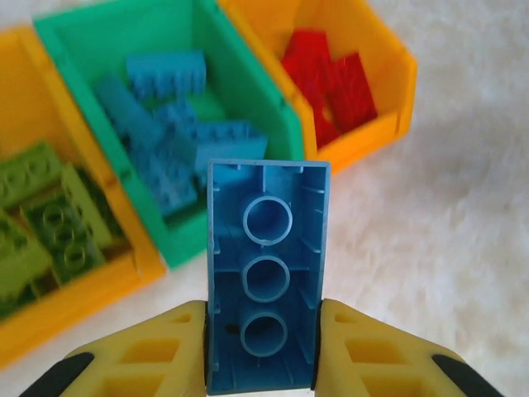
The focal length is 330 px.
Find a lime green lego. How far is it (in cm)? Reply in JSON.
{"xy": [30, 171], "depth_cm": 23.9}
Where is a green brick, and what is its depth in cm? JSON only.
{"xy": [85, 194], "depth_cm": 22.3}
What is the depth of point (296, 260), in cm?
9.3
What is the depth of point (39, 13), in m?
0.294
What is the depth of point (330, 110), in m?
0.311
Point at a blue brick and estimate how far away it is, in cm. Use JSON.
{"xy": [267, 204], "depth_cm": 9.0}
